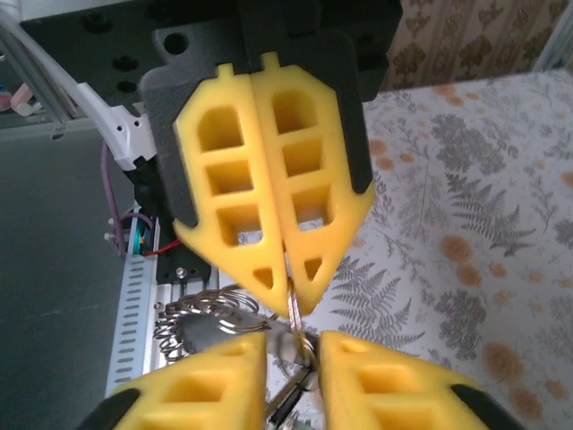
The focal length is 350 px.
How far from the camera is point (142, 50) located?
3.77 inches

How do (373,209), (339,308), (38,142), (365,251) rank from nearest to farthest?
(339,308) → (365,251) → (373,209) → (38,142)

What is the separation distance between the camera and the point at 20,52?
578 mm

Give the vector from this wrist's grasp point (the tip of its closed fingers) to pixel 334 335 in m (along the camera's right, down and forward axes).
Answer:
(0.010, -0.006, -0.007)

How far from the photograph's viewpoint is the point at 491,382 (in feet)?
1.22

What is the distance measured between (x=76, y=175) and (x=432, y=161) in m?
0.60

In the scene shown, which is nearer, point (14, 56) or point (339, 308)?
point (339, 308)

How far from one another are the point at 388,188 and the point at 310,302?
0.48 m

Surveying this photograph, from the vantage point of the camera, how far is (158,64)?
0.337ft

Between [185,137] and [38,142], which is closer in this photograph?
[185,137]

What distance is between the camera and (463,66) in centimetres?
74.5

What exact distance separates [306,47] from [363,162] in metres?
0.03

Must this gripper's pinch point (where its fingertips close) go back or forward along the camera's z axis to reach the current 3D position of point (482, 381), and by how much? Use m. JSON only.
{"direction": "forward", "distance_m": 0.278}

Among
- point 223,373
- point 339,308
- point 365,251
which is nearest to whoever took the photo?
point 223,373

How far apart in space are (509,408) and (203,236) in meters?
0.42

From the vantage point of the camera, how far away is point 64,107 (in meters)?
0.67

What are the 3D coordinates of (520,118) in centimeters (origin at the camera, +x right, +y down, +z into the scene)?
(41.3, -17.1, 61.6)

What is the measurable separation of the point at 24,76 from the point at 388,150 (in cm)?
64.8

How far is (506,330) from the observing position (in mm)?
404

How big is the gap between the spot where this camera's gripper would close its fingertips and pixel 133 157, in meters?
0.34

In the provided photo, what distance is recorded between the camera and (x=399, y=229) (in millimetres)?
494

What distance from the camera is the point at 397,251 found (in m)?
0.47

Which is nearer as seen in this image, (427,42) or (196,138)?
(196,138)

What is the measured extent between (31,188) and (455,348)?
2.229ft

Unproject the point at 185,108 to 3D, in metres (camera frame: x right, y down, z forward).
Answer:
(-0.024, -0.025, 0.082)

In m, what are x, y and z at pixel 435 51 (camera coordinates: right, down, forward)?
(0.299, -0.333, 0.708)

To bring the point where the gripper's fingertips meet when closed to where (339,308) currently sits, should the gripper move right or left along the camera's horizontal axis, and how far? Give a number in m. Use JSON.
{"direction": "right", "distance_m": 0.061}
